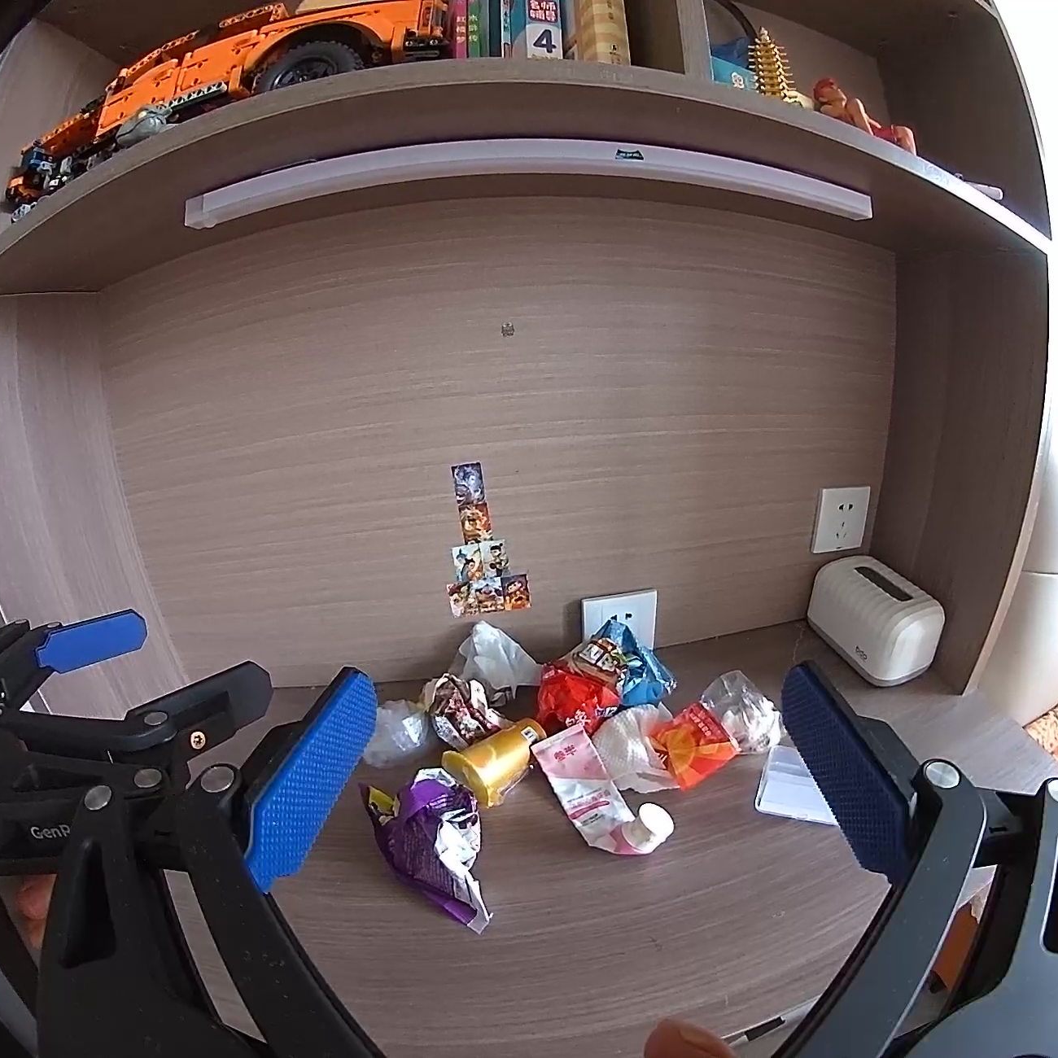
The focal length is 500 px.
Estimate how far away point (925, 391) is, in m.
0.47
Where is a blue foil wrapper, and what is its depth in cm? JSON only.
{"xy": [649, 681], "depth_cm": 47.5}
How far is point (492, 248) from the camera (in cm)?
38.8
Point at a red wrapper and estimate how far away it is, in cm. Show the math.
Pixel: (571, 699)
Edge pixels: (538, 694), (618, 708)
Apparent size = √((618 − 538)² + (708 − 694)²) = 81 px
Physical size ≈ 7.4 cm
Distance from the camera = focal length × physical size / apparent size = 500 × 7.4 / 81 = 45.7 cm
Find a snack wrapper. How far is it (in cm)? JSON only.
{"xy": [426, 832], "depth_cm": 28.1}
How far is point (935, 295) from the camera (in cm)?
41.8
